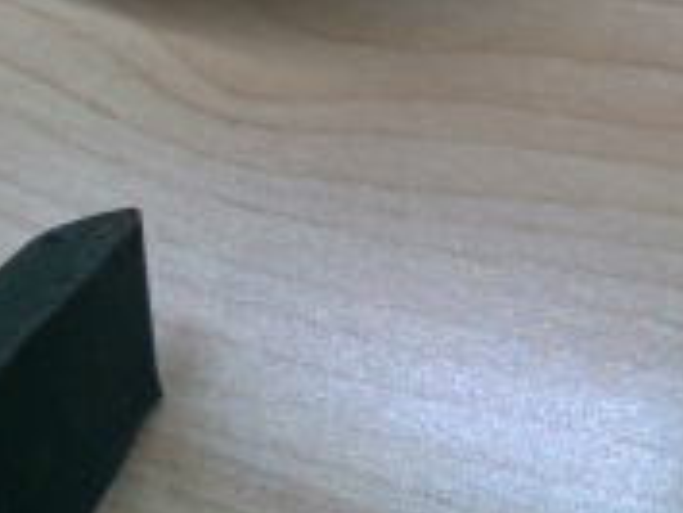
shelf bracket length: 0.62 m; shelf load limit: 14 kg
**Question:** what is distance of the bare wooden counter at (515, 136) to the camera
**Answer:** 11.9 cm

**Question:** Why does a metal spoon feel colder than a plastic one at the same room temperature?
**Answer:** Metal conducts heat away from your hand faster than plastic does.

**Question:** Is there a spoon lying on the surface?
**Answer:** No, there is no spoon in view.

**Question:** Which one is closer to the lens, the spot at pixel (55, 248) or the spot at pixel (630, 237), in this image?
**Answer:** The spot at pixel (55, 248)

**Question:** Please determine whether the spot at pixel (391, 283) is closer to the camera than the spot at pixel (5, 352).
**Answer:** No

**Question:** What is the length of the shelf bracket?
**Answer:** The shelf bracket is 0.62 m long.

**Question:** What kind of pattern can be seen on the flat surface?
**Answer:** It has curving, darker grain lines running across it.

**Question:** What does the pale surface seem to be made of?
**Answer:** Wood, or a wood-look laminate

